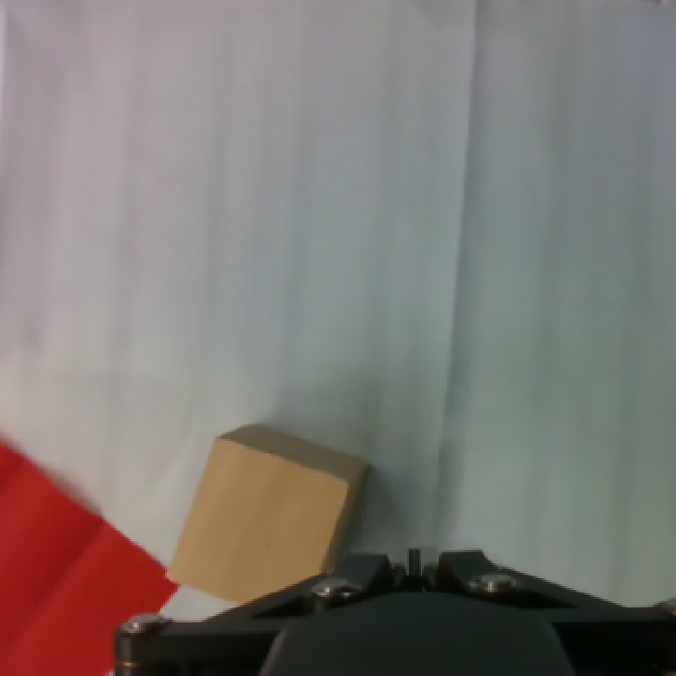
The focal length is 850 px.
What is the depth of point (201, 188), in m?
0.396
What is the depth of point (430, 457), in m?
0.396
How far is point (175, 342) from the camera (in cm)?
39.6
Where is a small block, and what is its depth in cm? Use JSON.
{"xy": [269, 515], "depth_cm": 33.8}
